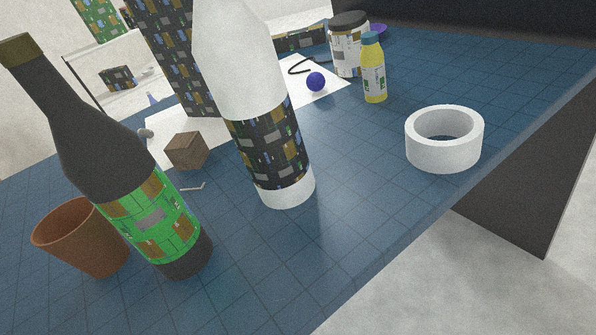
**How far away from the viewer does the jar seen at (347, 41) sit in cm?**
64.9

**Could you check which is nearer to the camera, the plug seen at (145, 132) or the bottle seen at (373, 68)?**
bottle

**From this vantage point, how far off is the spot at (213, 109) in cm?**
71.9

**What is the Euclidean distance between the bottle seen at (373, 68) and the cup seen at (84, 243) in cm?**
51.4

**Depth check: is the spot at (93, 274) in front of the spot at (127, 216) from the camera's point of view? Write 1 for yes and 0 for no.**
0

